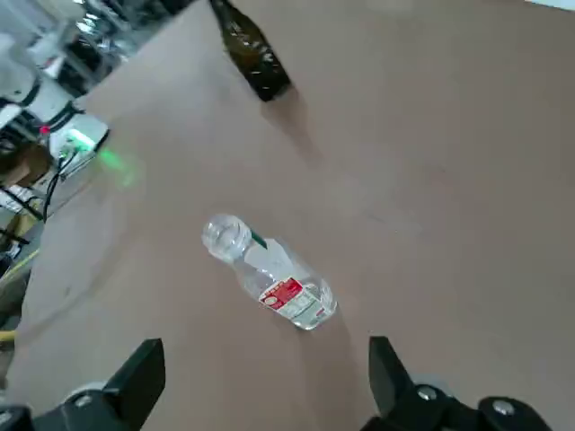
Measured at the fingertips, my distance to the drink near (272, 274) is 20 centimeters.
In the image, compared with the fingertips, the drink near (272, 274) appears higher.
